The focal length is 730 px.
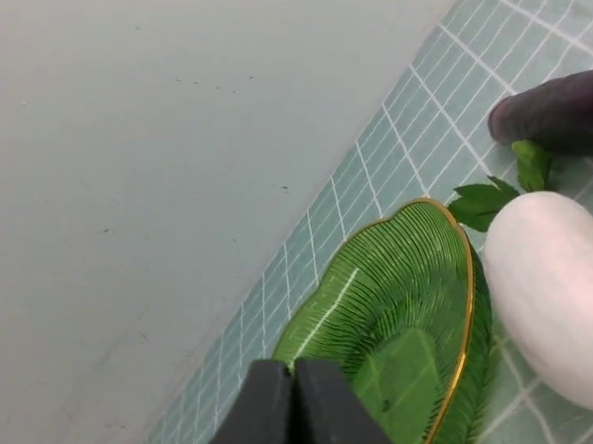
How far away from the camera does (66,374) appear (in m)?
0.912

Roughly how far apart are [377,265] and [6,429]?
653 mm

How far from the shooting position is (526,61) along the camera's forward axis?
522 mm

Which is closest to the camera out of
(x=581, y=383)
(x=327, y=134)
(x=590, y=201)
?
(x=581, y=383)

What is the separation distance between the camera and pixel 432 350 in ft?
1.444

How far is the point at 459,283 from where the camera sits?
1.442ft

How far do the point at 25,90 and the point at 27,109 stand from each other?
2.1cm

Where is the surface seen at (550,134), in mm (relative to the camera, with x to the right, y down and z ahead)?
(132, -46, 388)

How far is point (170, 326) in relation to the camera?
0.888 m

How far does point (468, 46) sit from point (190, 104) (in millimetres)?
290

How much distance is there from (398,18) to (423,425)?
45.2 cm

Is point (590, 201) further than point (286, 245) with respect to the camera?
No

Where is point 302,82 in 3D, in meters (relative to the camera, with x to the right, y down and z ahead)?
(0.006, -0.145, 0.759)

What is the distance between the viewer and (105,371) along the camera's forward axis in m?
0.912

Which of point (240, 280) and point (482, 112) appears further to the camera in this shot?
point (240, 280)

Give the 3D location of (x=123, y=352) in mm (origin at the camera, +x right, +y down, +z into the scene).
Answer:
(-215, 162, 901)

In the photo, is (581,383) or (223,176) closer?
(581,383)

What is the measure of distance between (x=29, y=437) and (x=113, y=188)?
0.387m

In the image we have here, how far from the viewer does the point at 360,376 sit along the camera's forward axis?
19.91 inches

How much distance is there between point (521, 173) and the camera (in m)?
0.404

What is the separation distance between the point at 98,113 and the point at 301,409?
70.9cm

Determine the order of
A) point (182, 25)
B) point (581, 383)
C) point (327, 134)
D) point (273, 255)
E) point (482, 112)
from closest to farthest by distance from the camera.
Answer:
1. point (581, 383)
2. point (482, 112)
3. point (182, 25)
4. point (327, 134)
5. point (273, 255)

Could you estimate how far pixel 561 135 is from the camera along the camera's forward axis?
381 mm
